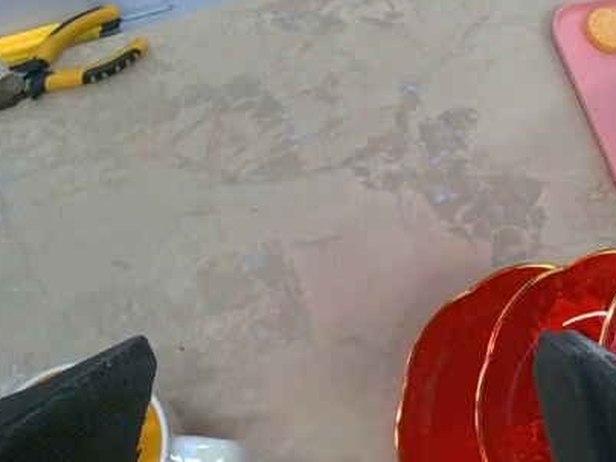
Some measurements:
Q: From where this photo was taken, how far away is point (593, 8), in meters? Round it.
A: 0.61 meters.
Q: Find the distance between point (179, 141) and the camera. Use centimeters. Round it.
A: 53 centimeters.
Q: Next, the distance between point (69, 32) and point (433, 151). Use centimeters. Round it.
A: 31 centimeters.
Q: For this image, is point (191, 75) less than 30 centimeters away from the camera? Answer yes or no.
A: No.
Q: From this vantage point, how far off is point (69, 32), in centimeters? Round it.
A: 55 centimeters.
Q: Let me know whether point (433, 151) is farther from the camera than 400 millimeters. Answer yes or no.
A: Yes.
